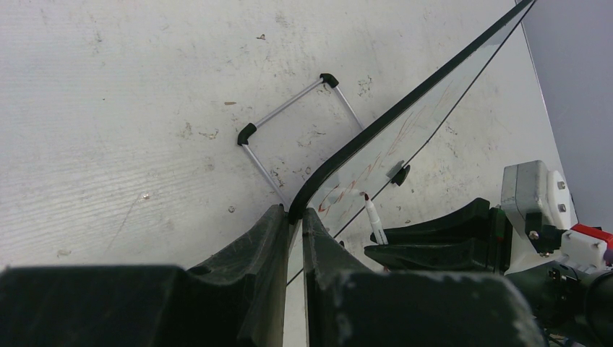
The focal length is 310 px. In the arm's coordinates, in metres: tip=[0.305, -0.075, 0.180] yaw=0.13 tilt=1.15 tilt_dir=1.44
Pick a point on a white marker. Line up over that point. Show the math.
White marker: at (375, 222)
Spot straight below the gripper: (208, 225)
Gap right in the image ≈ 0.148 m
Gap up in the image ≈ 0.006 m
Image right, in the arm's axes = (cos(yaw), sin(yaw)) = (cos(0.13), sin(0.13)) = (0.992, 0.130)
Image up, in the arm's axes = (-sin(yaw), cos(yaw)) = (-0.130, 0.992)
Move = gap right × image right + gap up × image up = 0.148 × (0.992, 0.130) + 0.006 × (-0.130, 0.992) = (0.146, 0.025) m
Goal = tip + move = (0.305, -0.075) + (0.146, 0.025) = (0.451, -0.050) m
Length of the move = √(0.146² + 0.025²) = 0.148 m
Lined up to begin with (within 0.02 m)? 0.148 ≥ 0.02, so no
